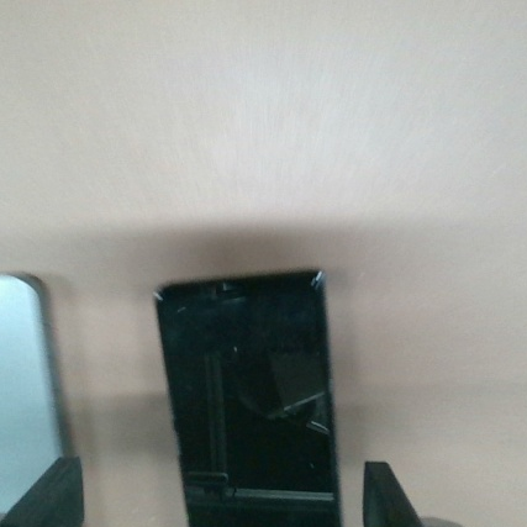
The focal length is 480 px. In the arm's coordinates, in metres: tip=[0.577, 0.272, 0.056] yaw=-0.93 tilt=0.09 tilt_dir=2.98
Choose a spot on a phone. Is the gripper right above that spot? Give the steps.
Phone: at (254, 421)
Going straight down, the gripper lands at: (239, 421)
Offset right in the image ≈ 0.006 m
Offset up in the image ≈ 0.000 m
Image right, in the arm's axes = (cos(yaw), sin(yaw)) = (cos(-0.93), sin(-0.93)) = (0.598, -0.802)
Image up, in the arm's axes = (-sin(yaw), cos(yaw)) = (0.802, 0.598)
Move = offset right × image right + offset up × image up = 0.006 × (0.598, -0.802) + 0.000 × (0.802, 0.598) = (0.004, -0.005) m
New position = tip + move = (0.577, 0.272) + (0.004, -0.005) = (0.581, 0.267) m
Distance to move = √(0.004² + (-0.005)²) = 0.006 m
Lined up (within 0.02 m)? 0.006 < 0.02, so yes
